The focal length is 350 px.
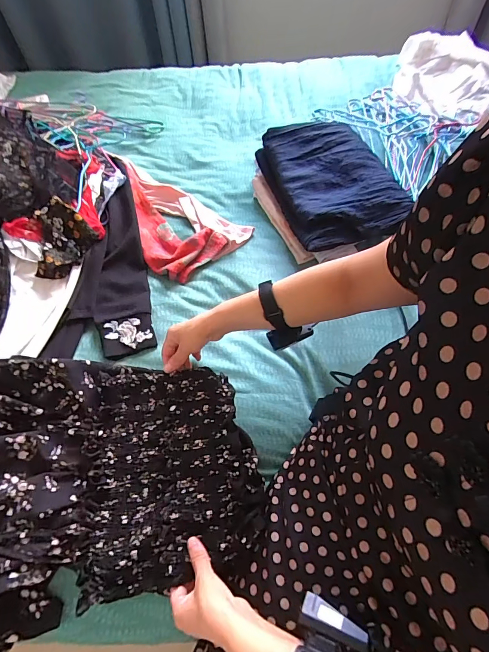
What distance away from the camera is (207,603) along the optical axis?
0.38 m

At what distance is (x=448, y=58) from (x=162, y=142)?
861 mm

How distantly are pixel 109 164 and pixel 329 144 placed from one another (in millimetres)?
536

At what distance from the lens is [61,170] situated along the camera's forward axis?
775 millimetres

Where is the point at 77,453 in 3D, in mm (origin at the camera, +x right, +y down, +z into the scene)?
(-255, 195, 534)

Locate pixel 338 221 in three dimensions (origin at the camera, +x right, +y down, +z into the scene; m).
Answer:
(0.184, -0.205, 0.685)

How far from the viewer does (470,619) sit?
8.47 inches

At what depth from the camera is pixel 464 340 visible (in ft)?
0.76

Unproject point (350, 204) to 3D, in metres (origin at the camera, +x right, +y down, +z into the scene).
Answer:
(0.211, -0.242, 0.697)

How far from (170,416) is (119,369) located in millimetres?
125

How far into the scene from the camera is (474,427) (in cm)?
21.9

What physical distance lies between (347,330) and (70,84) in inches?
48.44

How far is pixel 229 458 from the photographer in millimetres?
506

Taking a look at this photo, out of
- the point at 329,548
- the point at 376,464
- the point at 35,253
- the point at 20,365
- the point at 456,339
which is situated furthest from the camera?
the point at 35,253

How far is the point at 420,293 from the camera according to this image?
25.7 centimetres

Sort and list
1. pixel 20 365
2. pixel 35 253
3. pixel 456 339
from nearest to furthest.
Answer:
pixel 456 339, pixel 20 365, pixel 35 253

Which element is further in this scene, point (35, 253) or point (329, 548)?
point (35, 253)

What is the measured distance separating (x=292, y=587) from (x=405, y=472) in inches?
11.06

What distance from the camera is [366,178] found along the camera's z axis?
727 mm

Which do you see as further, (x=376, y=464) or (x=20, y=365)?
(x=20, y=365)

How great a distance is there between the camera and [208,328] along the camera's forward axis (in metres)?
0.53

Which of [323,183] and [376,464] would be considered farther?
[323,183]

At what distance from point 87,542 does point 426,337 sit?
483 millimetres
